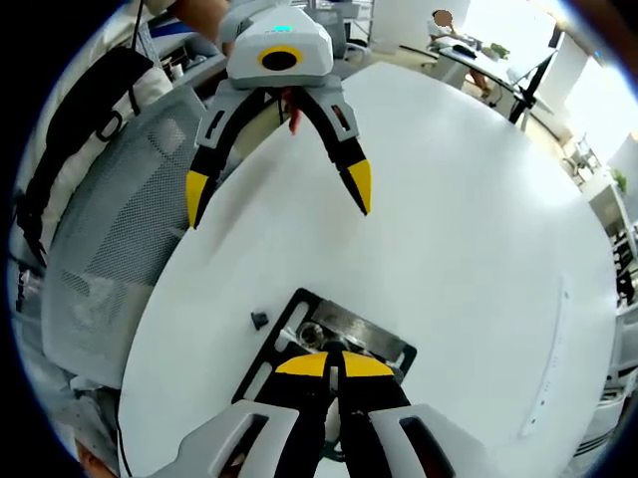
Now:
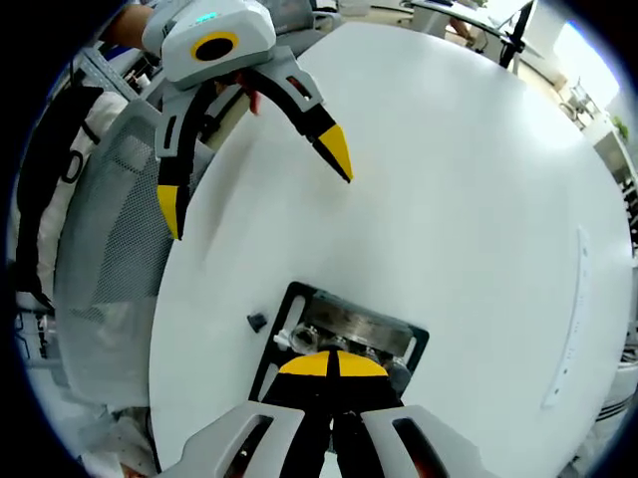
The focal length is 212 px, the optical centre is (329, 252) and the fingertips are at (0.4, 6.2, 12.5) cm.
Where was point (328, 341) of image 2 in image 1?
[332, 339]
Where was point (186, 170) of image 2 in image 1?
[219, 165]
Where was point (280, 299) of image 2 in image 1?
[285, 302]
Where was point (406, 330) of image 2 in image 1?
[400, 338]
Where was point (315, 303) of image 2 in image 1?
[322, 306]
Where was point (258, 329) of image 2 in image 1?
[259, 327]
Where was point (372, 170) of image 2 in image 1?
[385, 203]
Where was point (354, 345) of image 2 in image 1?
[353, 346]
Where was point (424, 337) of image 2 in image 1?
[412, 352]
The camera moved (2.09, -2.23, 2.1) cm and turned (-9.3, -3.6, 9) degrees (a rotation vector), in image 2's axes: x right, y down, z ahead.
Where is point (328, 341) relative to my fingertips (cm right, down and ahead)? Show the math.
Same point in image 1: (332, 339)
Lens distortion: small
With the camera's turn undone = (332, 339) rotated by (9.3, 3.6, -9) degrees = (355, 299)
Shift in y = 299 − 341 = -42 px
Pixels from centre = 299 − 252 = 47 px
Depth = (focal length × move down − pixels from centre × move ahead) / shift = (212 × (-2.23) − 47 × 2.1) / (-42) = (-472.76 − 98.7) / (-42) = -571.46 / (-42) = 13.6 cm
Right of the camera ≈ -0.1 cm
Down from the camera ≈ 6.1 cm
Offset = (right, down, depth) − fingertips = (-0.1, 6.1, 13.6) − (0.4, 6.2, 12.5) = (-0.5, -0.1, 1.1) cm
Between the fingers? maybe
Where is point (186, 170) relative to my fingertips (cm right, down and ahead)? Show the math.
Same point in image 1: (219, 165)
Lens distortion: too large to triangulate
Depth by eye ≈ 13.7 cm
Right of the camera ≈ -11.8 cm
Down from the camera ≈ -6.8 cm
Offset = (right, down, depth) − fingertips = (-11.8, -6.8, 13.7) − (0.4, 6.2, 12.5) = (-12.2, -13.0, 1.2) cm
Between the fingers? no
